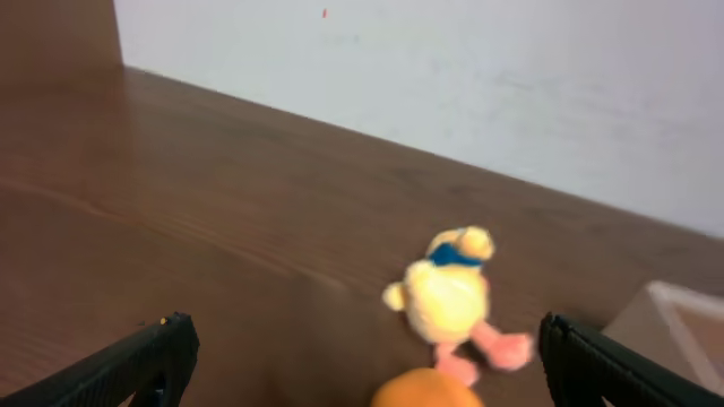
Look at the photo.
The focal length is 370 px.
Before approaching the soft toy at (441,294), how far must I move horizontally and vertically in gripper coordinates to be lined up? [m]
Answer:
0.058 meters to the right, 0.108 meters down.
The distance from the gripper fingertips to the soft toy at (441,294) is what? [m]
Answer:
0.190 meters.
